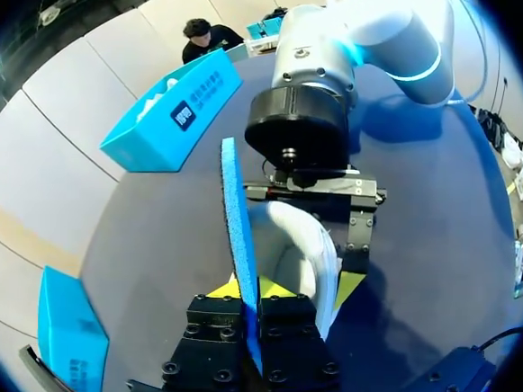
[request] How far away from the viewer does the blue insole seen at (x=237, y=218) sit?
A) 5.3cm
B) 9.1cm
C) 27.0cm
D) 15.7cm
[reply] B
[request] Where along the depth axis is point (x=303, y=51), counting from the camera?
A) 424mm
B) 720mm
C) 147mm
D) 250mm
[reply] C
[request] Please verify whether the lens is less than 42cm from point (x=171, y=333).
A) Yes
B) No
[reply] A
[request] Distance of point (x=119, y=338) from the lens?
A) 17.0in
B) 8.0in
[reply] B
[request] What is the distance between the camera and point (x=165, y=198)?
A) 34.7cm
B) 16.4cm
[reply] A
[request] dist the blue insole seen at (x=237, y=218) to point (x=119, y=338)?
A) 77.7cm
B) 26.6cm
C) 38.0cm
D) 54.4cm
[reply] C
